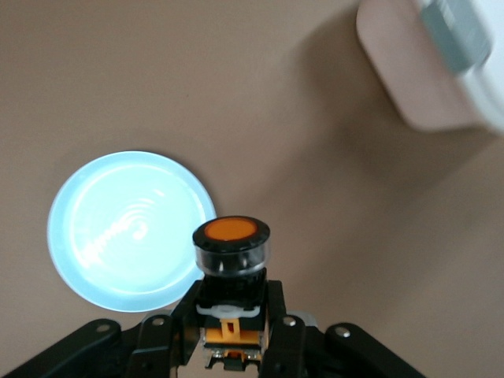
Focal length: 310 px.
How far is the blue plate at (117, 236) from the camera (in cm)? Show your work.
True span ~ 18.4 cm
Opposite edges: (110, 309), (147, 152)
Span in the image = sqrt((147 - 110)**2 + (309 - 152)**2) = 161 px
Depth = focal length * true span / span in the image = 310 * 18.4 / 161 = 35.4 cm
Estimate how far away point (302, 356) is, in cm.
9.2
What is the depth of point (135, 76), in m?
0.356
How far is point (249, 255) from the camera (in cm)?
12.6
